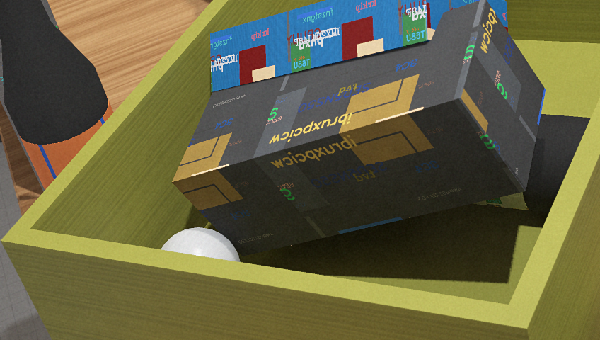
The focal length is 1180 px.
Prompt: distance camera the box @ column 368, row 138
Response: 63.7 centimetres

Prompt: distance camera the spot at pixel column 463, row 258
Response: 72.4 centimetres

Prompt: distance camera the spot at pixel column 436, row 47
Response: 64.1 centimetres

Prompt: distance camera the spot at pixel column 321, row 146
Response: 65.2 centimetres

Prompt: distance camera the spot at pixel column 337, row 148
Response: 64.9 centimetres

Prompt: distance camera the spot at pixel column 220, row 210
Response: 72.0 centimetres

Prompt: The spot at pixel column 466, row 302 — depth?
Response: 52.9 centimetres

